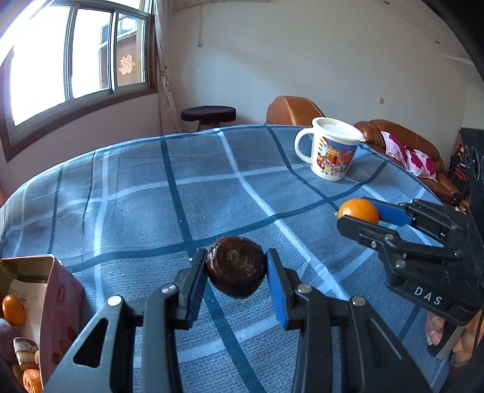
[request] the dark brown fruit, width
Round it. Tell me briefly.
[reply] 4 cm wide.
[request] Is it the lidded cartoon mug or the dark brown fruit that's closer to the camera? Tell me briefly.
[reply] The nearer one is the dark brown fruit.
